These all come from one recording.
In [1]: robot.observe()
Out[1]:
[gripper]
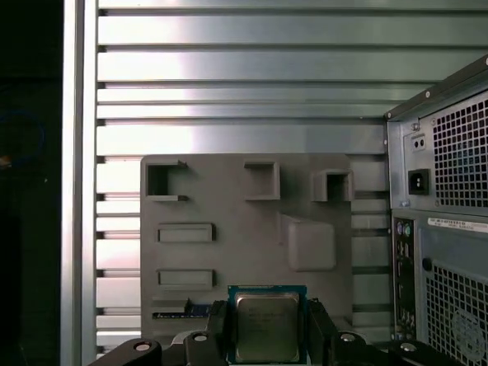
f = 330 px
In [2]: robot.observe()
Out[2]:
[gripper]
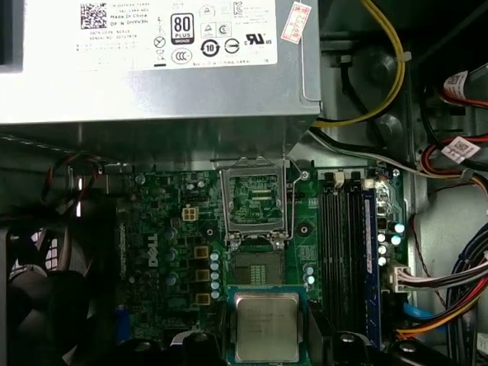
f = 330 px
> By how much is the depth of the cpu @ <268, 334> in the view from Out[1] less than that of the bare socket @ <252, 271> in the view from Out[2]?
110 mm
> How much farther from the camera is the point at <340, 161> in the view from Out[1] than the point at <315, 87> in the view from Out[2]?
220 mm
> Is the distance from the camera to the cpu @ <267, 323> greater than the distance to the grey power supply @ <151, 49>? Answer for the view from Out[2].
yes
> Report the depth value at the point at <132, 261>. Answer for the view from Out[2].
roughly 263 mm
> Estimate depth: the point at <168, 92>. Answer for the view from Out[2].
roughly 123 mm
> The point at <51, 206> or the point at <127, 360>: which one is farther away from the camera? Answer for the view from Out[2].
the point at <51, 206>
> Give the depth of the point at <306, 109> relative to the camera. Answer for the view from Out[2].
roughly 120 mm
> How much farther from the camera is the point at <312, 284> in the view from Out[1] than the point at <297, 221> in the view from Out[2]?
74 mm
